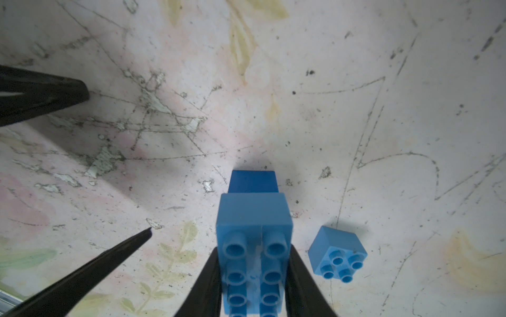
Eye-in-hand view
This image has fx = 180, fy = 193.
> Tell me whether the jaws would still fall short of the small light blue brick at pixel (x=338, y=254) once pushed 1 cm along their axis. Reply YES or NO.
YES
> What direction, left or right, puts the gripper in line with the small light blue brick at pixel (x=338, y=254)?
To reach the small light blue brick at pixel (x=338, y=254), the hand has to go right.
